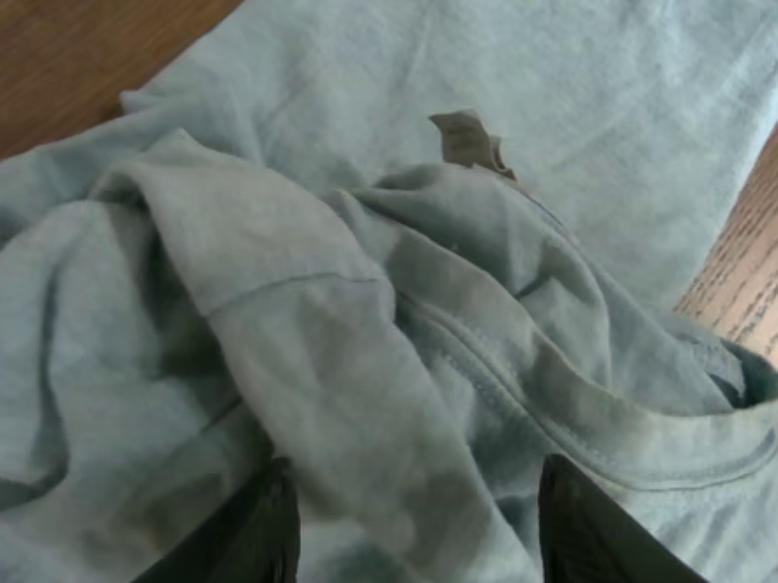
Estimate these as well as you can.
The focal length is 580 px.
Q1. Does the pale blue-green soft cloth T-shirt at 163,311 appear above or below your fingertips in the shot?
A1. Above.

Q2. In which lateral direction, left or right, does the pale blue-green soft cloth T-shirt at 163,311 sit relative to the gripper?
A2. Left.

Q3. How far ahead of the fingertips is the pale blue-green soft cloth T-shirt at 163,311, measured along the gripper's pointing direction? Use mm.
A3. Approximately 26 millimetres.

